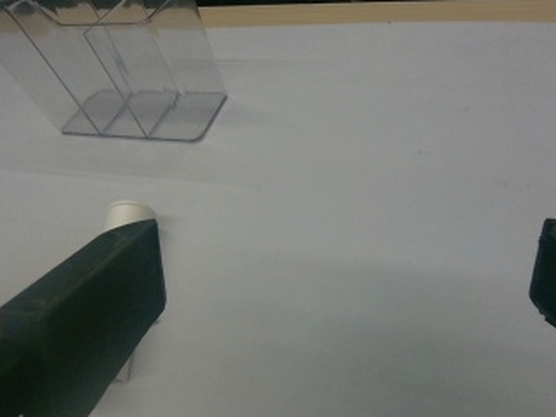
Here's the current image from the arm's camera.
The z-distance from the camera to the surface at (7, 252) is 241 millimeters.
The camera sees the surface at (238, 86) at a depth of 313 millimeters.
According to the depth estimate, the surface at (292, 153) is 248 millimeters from the camera.
